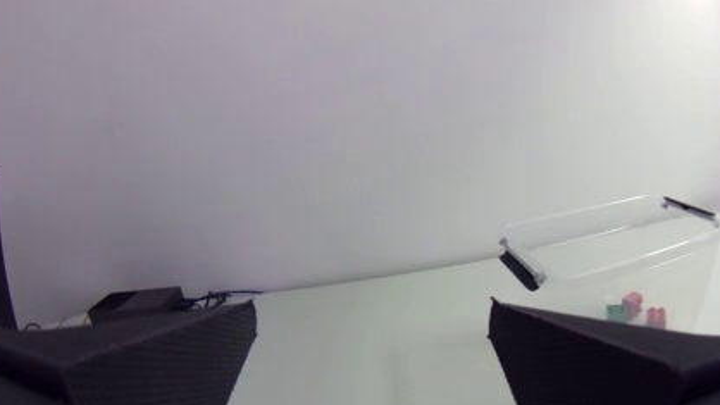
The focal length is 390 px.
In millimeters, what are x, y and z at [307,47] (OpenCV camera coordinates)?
(-108, -315, 745)

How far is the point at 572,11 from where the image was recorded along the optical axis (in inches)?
27.55

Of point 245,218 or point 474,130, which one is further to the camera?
point 245,218

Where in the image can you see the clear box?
(615,238)

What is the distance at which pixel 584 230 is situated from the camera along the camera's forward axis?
81.4cm

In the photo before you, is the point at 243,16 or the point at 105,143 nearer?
the point at 243,16

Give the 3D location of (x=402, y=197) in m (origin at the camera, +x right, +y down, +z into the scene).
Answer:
(0.088, -0.011, 0.814)

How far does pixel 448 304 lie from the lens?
67.0 cm

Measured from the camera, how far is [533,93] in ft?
2.462

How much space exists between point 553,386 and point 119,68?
3.239 ft

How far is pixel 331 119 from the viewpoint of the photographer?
2.557 feet

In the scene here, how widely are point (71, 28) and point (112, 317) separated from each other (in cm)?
73.9

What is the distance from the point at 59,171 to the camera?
32.42 inches

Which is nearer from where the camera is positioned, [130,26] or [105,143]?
[130,26]

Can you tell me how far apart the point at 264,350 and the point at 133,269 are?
49.1 cm

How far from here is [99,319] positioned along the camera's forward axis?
74.9 cm

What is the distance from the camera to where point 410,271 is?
854mm

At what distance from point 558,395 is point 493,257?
818mm
